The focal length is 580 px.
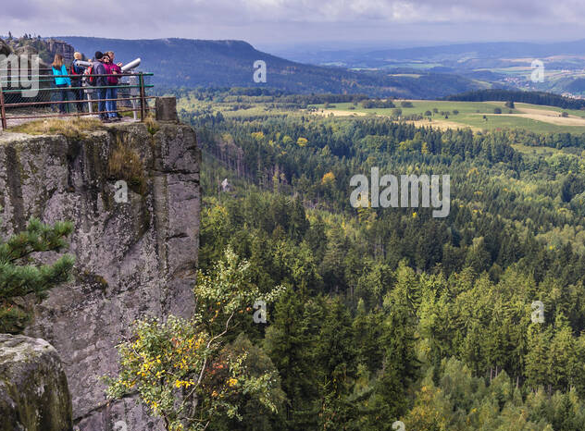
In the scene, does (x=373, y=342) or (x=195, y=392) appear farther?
(x=373, y=342)

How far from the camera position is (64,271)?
41.1 ft

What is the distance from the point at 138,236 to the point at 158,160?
285 cm

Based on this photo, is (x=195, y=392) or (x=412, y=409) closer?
(x=195, y=392)

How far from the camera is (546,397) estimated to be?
73790mm

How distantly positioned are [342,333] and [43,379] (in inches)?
1562

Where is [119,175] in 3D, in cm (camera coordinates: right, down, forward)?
(-565, -132, 2129)

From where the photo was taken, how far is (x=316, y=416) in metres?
37.5

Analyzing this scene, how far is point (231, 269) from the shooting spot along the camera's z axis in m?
20.5

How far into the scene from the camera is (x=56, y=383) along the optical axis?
496 inches

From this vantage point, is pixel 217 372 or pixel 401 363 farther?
pixel 401 363

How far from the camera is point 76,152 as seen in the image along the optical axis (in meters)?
20.0

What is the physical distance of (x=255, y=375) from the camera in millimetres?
37280

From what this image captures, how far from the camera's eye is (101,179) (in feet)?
68.0

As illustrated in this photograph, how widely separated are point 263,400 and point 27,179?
9590 mm

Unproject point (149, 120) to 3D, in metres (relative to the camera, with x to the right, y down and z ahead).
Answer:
(-5.06, -3.47, 23.06)

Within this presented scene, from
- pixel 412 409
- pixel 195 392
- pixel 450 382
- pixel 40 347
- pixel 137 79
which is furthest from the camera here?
pixel 450 382

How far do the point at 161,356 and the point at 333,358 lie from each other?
3116cm

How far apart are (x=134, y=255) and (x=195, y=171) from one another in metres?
3.98

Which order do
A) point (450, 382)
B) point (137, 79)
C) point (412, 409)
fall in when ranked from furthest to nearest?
point (450, 382)
point (412, 409)
point (137, 79)

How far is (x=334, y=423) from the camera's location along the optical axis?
1137 inches

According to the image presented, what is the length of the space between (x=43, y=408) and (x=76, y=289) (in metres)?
8.86

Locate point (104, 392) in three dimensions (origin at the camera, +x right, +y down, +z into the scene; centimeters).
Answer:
(-628, 617, 2143)
